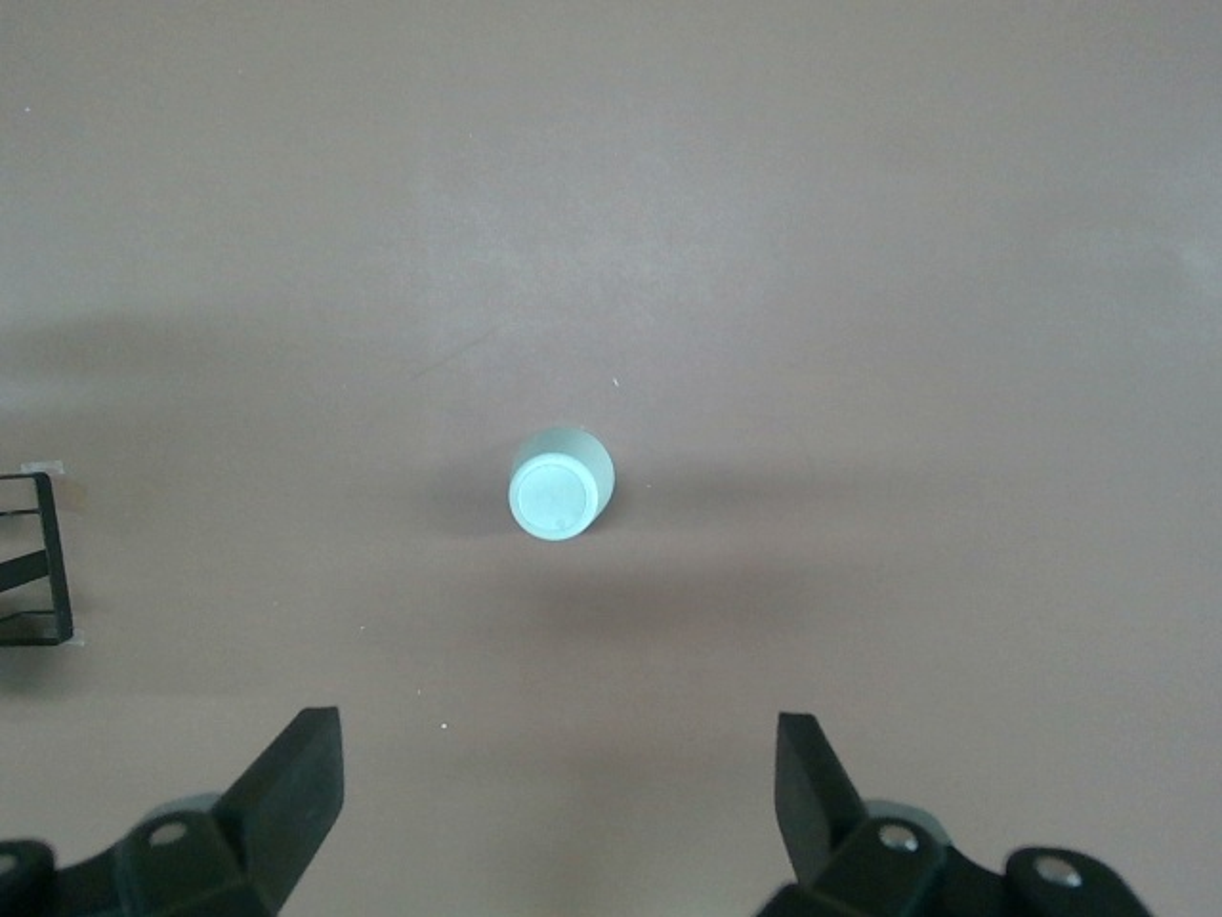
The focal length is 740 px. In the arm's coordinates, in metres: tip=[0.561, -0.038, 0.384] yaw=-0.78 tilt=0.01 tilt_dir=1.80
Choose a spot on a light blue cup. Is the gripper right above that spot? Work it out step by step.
Light blue cup: pixel (562, 482)
Where the gripper would land: (599, 502)
Offset right in the picture: about -0.023 m
Offset up in the picture: about 0.015 m
Picture right, in the arm's axes = (cos(yaw), sin(yaw)) = (cos(-0.78), sin(-0.78)) = (0.711, -0.703)
Picture up, in the arm's axes = (-sin(yaw), cos(yaw)) = (0.703, 0.711)
Move = offset right * picture right + offset up * picture up = -0.023 * (0.711, -0.703) + 0.015 * (0.703, 0.711) = (-0.006, 0.027) m
Goal = tip + move = (0.561, -0.038) + (-0.006, 0.027) = (0.555, -0.011) m
Length of the move = sqrt((-0.006)^2 + 0.027^2) = 0.028 m
Lined up (within 0.02 m)? 0.028 >= 0.02, so no
